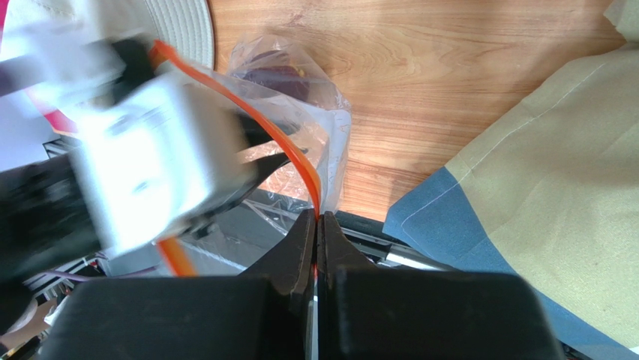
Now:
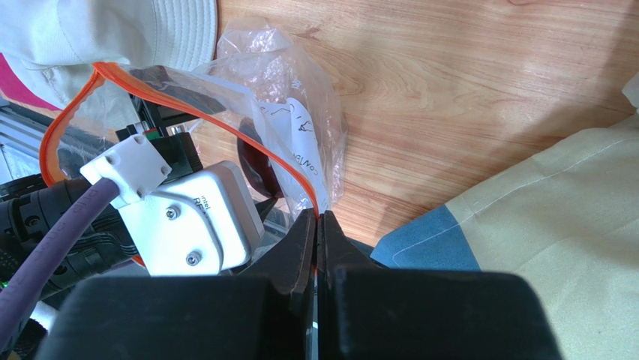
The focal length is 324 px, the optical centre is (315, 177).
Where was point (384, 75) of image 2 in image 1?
[368, 48]
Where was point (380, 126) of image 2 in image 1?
[374, 99]
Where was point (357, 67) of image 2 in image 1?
[342, 45]
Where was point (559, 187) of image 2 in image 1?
[547, 124]
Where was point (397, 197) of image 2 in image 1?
[401, 169]
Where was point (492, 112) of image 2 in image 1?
[480, 66]
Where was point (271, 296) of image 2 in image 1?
on the gripper
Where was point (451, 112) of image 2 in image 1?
[439, 72]
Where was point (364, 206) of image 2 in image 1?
[372, 183]
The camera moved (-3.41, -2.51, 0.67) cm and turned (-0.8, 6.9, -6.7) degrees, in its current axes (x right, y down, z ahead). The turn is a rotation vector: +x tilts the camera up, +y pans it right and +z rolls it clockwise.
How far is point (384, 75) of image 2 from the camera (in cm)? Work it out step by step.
In image 1: (368, 48)
Lens distortion: small
Without the rotation = (368, 48) rotated by (0.8, -6.9, 6.7) degrees = (344, 49)
Disparity in x = 344 − 384 = -40 px
Pixels from centre = 344 − 315 = 29 px
Depth = (focal length × move right − pixels from centre × move ahead) / disparity = (324 × (-3.41) − 29 × 0.67) / (-40) = (-1104.84 − 19.43) / (-40) = -1124.27 / (-40) = 28.1 cm
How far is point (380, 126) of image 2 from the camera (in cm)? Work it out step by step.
In image 1: (374, 99)
Lens distortion: small
Without the rotation = (374, 99) rotated by (0.8, -6.9, 6.7) degrees = (343, 101)
Disparity in x = 343 − 380 = -37 px
Pixels from centre = 343 − 315 = 28 px
Depth = (focal length × move right − pixels from centre × move ahead) / disparity = (324 × (-3.41) − 28 × 0.67) / (-37) = (-1104.84 − 18.76) / (-37) = -1123.6 / (-37) = 30.4 cm
